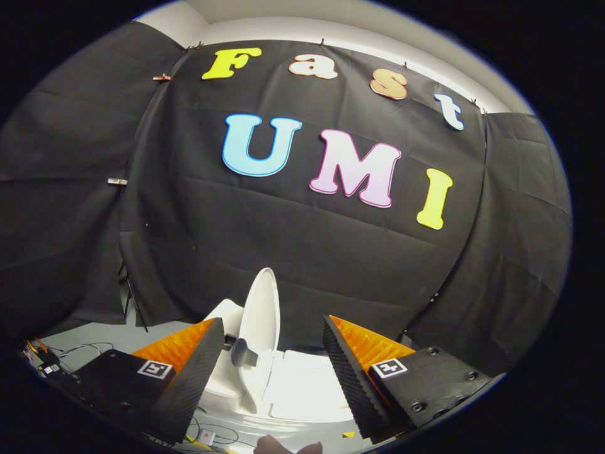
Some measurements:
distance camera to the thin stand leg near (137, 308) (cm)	97
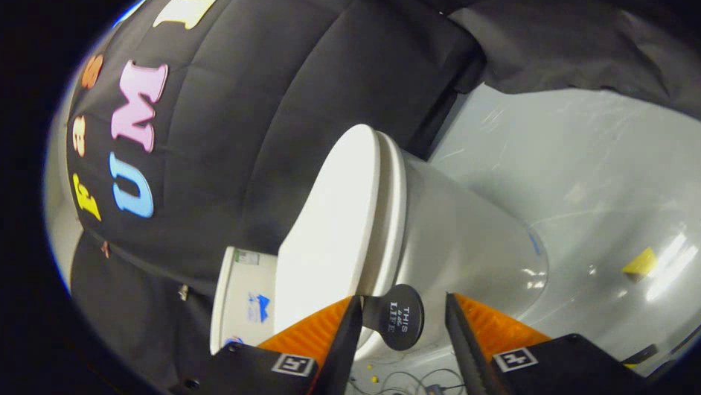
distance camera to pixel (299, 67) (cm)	66
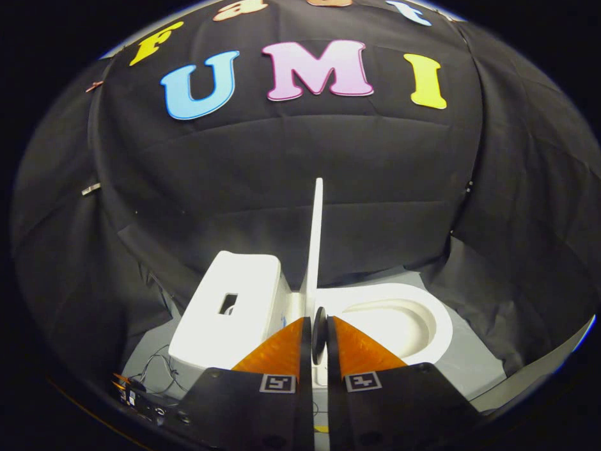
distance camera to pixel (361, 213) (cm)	90
